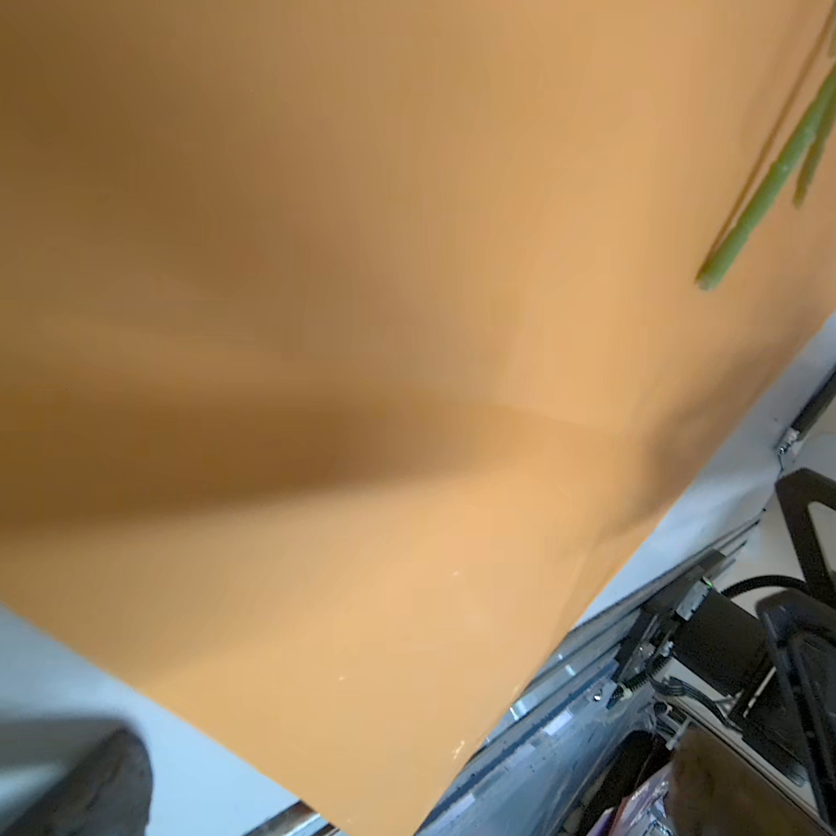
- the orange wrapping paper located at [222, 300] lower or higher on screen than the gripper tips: Higher.
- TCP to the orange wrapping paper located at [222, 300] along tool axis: 0.8 cm.
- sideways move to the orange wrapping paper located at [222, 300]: Left by 2.3 cm.
